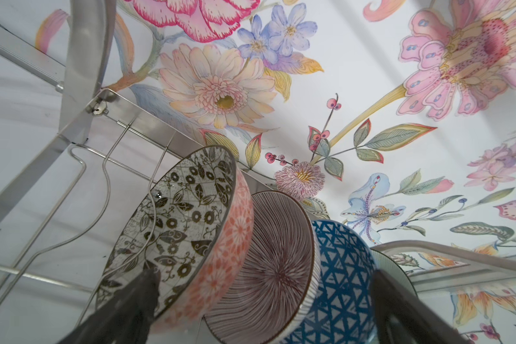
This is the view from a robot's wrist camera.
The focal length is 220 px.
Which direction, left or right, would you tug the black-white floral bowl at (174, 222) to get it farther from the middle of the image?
left
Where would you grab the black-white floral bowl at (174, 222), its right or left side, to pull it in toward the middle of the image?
right
